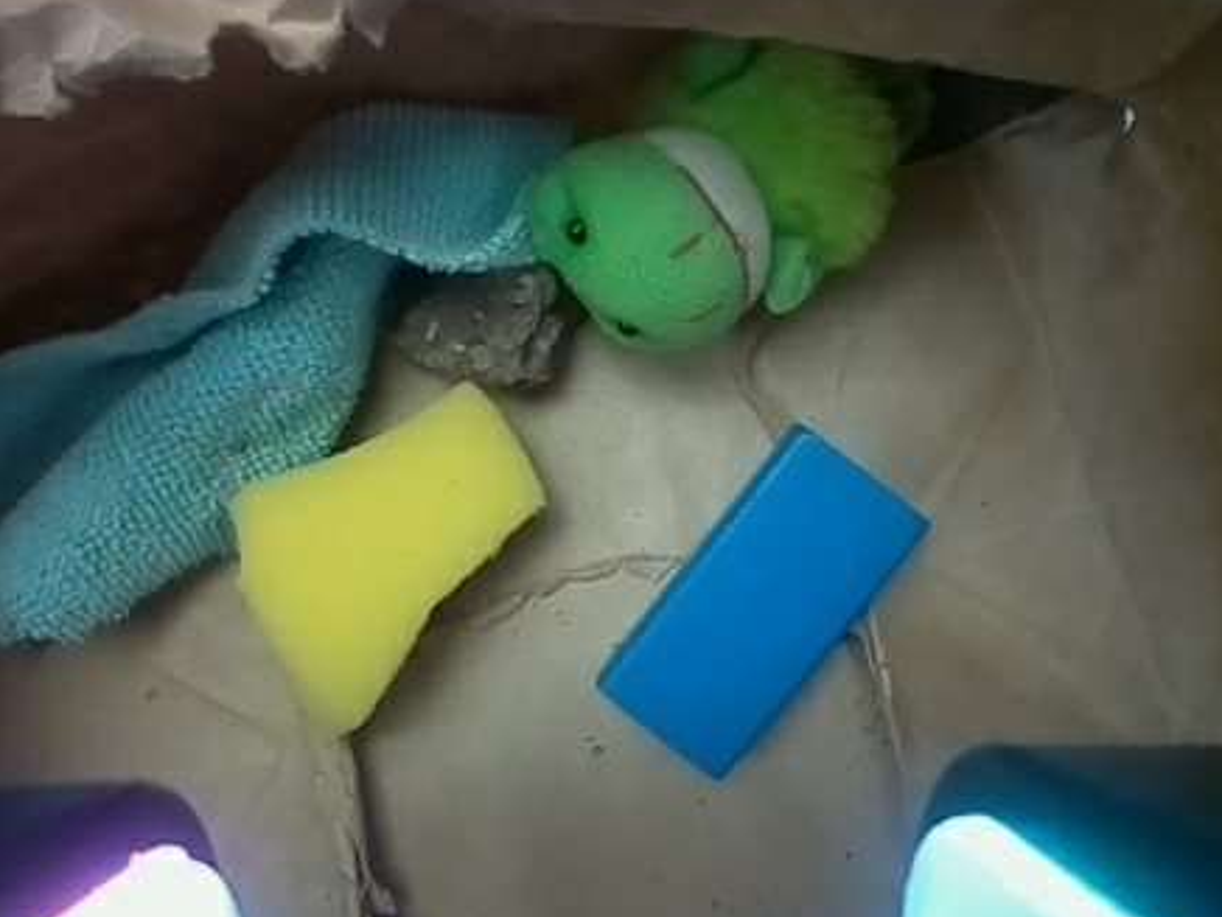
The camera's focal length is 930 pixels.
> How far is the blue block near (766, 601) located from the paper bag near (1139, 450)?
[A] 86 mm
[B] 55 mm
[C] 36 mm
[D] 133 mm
[A] 86 mm
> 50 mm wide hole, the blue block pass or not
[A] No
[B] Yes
[B] Yes
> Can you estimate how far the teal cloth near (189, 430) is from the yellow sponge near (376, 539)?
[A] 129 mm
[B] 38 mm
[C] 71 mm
[B] 38 mm
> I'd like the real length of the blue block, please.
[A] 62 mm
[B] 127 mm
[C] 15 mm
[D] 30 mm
[A] 62 mm
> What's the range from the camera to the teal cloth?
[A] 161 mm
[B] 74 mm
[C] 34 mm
[A] 161 mm
